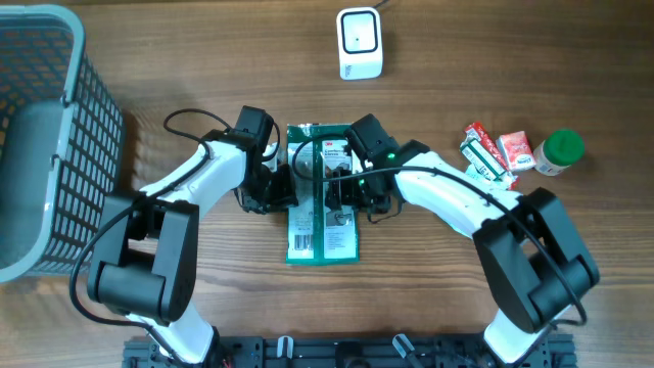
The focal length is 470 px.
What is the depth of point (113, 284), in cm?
46.9
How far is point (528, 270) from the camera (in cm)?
45.9
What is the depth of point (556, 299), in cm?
46.4
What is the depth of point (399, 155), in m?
0.652
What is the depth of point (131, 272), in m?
0.471
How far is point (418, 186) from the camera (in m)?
0.598
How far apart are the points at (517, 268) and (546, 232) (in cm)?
7.5
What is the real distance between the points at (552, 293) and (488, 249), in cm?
8.0
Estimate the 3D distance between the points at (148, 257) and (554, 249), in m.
0.425
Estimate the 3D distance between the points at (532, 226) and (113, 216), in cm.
43.9
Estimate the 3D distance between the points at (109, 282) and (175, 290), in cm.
6.8
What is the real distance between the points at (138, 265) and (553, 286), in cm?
41.9
